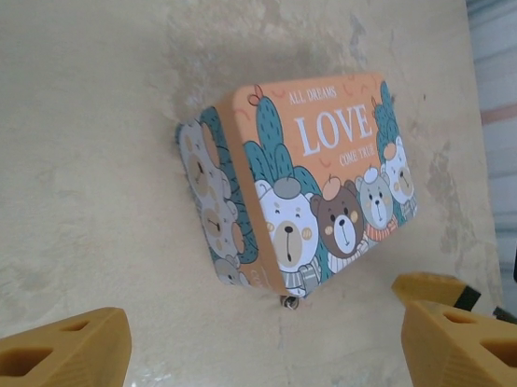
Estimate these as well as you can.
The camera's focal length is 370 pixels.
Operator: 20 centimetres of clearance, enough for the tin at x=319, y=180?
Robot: Yes
